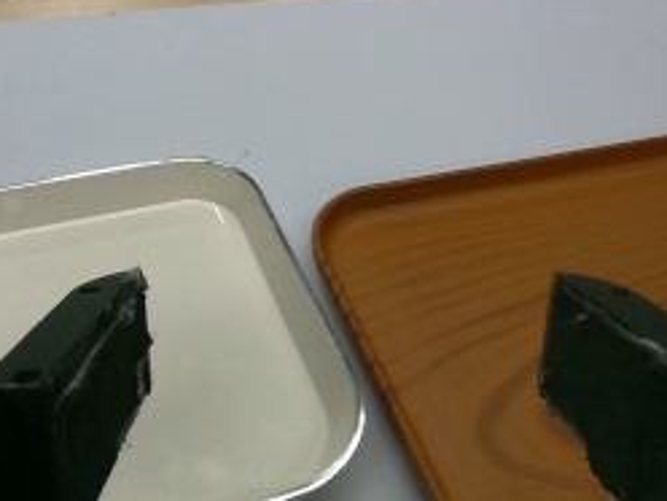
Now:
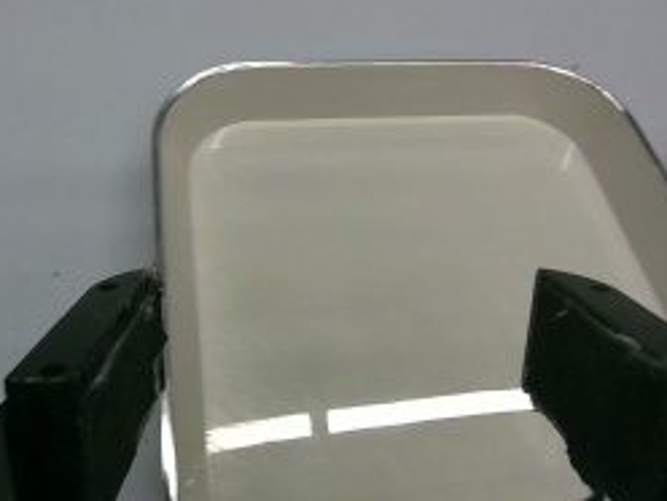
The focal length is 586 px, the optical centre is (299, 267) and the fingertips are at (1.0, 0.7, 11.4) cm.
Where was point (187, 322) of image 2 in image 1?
out of view
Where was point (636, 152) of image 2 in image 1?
[263, 214]
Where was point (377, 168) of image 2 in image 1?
[61, 262]
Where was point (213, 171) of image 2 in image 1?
out of view
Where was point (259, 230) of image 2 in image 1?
out of view
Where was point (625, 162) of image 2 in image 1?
[259, 223]
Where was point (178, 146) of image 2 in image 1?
out of view
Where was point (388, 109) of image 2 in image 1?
[72, 214]
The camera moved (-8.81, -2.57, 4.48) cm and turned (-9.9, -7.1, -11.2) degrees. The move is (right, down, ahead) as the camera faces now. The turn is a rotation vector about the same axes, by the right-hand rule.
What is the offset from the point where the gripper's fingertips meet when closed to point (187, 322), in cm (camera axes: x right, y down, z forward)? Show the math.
In image 1: out of view, so can't triangulate
Depth: about 16.4 cm
Right of the camera = (x - centre x) * depth / focal length = (187 - 299) * 16.4 / 586 = -3.1 cm
Down from the camera = (y - centre y) * depth / focal length = (322 - 267) * 16.4 / 586 = 1.5 cm
From the fingertips = (right, down, depth) - fingertips = (-3.1, 1.5, 16.4) - (1.0, 0.7, 11.4) = (-4.1, 0.8, 5.0) cm
Would the fingertips close on that exact spot? no
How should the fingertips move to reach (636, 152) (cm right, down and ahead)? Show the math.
In image 1: (263, 214)
Lens distortion: small
Without the rotation = (263, 214) rotated by (9.9, 7.1, 11.2) degrees = (357, 111)
Disparity in x = 357 - 636 = -279 px
Pixels from centre = 357 - 299 = 58 px
Depth = (focal length * move right - pixels from centre * move ahead) / disparity = (586 * (-8.81) - 58 * 4.48) / (-279) = (-5162.66 - 259.84) / (-279) = -5422.5 / (-279) = 19.4 cm
Right of the camera = (x - centre x) * depth / focal length = (636 - 299) * 19.4 / 586 = 11.2 cm
Down from the camera = (y - centre y) * depth / focal length = (152 - 267) * 19.4 / 586 = -3.8 cm
From the fingertips = (right, down, depth) - fingertips = (11.2, -3.8, 19.4) - (1.0, 0.7, 11.4) = (10.2, -4.5, 8.0) cm
Would the fingertips close on that exact spot? no
